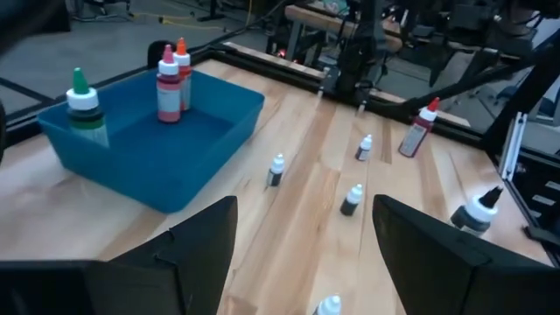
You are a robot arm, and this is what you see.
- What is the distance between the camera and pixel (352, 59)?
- 661 millimeters.
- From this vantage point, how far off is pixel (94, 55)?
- 2490 millimeters.
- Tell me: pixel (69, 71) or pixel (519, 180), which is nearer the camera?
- Pixel (519, 180).
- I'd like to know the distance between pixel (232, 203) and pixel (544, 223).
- 924 millimeters.
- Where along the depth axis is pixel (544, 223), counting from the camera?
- 708 millimeters.
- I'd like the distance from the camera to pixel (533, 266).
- 57 millimeters.
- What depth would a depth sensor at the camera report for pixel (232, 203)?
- 99 millimeters.
